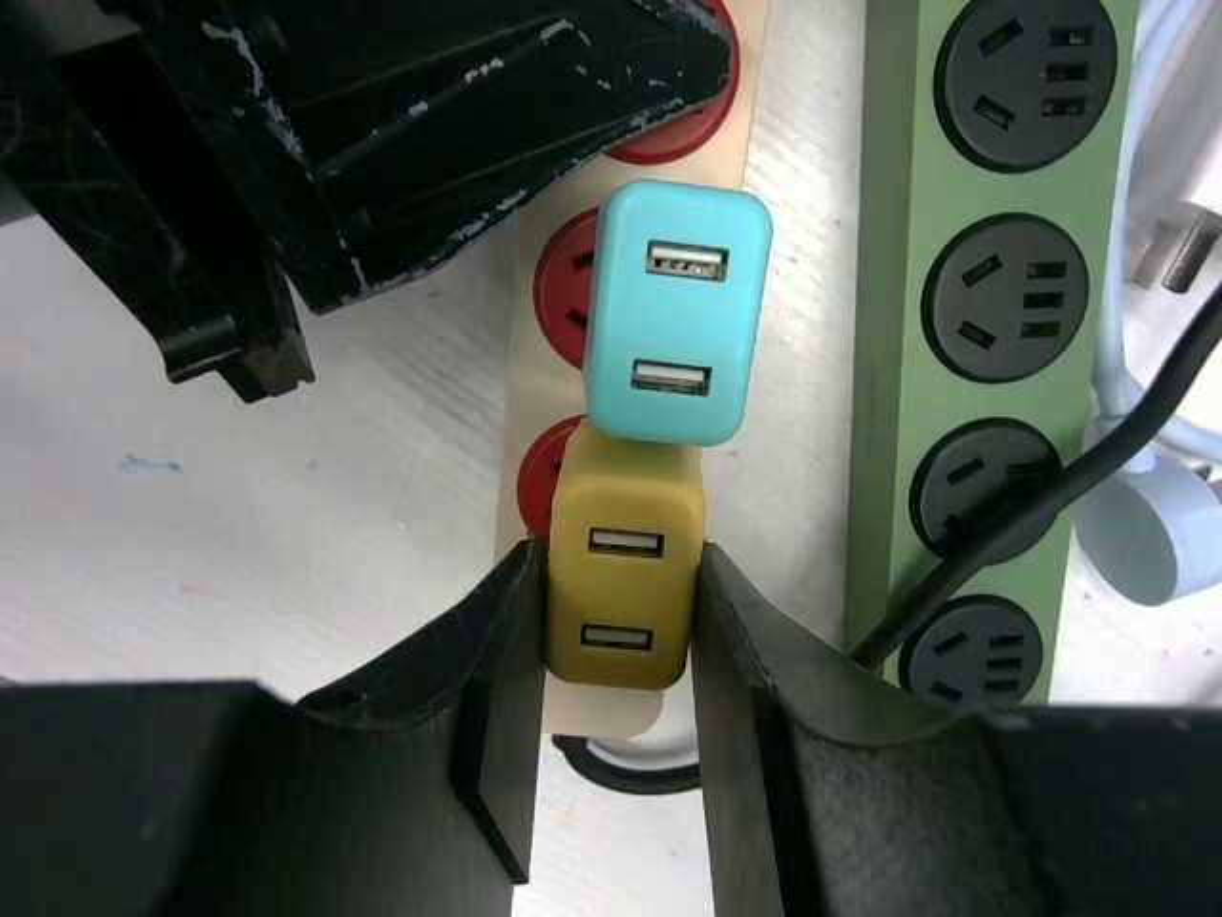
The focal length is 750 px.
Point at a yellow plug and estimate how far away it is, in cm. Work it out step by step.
Location: (631, 497)
Endpoints: (551, 547), (698, 568)
Apparent size = sqrt((698 - 551)^2 + (568 - 547)^2) = 148 px
True size: about 2.6 cm
Depth = focal length * true size / apparent size = 750 * 2.6 / 148 = 13.2 cm
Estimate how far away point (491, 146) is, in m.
0.126
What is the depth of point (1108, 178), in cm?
16.0
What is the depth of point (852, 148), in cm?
18.2
